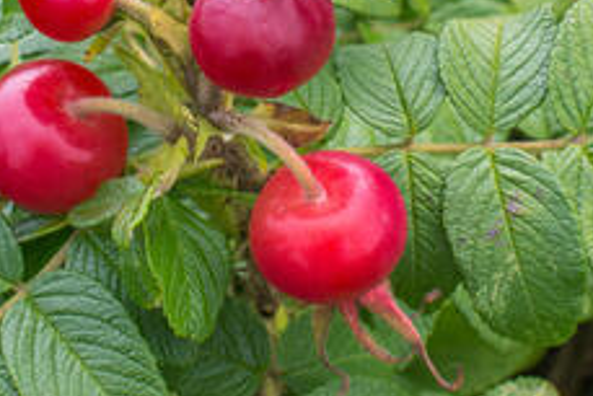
### In the real world, how wide is the rose hip stem at pixel x=275, y=148?
0.1 inches.

### Estimate depth: the cluster of rose hips at pixel x=231, y=47.
9.8 inches.

